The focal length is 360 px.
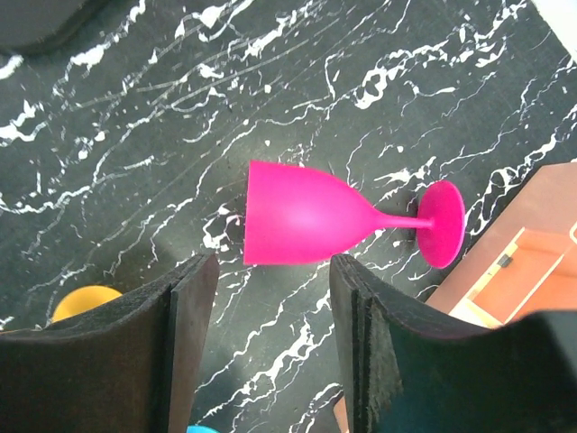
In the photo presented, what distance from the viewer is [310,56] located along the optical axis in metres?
0.32

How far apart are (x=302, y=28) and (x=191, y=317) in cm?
29.5

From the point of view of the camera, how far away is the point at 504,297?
0.31 m

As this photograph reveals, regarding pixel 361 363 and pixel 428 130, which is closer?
pixel 361 363

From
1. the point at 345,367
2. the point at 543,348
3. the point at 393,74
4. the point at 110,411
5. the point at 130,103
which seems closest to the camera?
the point at 543,348

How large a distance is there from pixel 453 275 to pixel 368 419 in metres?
0.29

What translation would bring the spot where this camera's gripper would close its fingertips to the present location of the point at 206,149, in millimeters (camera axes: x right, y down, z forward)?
(-66, -80, 170)

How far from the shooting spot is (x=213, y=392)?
1.093ft

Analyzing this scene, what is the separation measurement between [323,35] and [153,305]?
1.019 feet

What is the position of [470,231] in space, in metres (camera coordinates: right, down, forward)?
(0.179, 0.011, 0.349)

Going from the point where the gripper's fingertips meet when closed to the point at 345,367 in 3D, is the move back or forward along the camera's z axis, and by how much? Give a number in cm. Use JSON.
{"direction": "back", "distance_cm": 3.1}

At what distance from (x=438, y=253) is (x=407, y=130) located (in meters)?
0.12

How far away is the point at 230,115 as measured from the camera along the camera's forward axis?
319 mm

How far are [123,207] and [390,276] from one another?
0.26 metres

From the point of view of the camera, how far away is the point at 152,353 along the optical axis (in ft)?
0.26

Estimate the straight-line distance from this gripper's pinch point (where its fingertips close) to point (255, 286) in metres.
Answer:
0.19

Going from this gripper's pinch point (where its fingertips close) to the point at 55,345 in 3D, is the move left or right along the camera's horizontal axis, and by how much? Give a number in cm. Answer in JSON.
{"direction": "left", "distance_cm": 2.2}

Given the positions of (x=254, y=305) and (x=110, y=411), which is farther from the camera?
(x=254, y=305)

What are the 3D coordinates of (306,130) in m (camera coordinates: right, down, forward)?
(0.016, -0.082, 0.327)

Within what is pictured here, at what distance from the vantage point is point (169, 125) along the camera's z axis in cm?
31.4

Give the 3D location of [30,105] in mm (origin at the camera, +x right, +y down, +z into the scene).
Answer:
(-223, -98, 301)

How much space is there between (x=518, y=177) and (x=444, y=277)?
4.94 inches

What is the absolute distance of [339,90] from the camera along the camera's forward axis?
1.075ft

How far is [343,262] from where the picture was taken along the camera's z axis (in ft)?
0.42

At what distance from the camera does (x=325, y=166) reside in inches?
13.02

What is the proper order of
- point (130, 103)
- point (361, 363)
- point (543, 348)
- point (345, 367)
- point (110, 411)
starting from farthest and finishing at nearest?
point (130, 103)
point (345, 367)
point (361, 363)
point (110, 411)
point (543, 348)
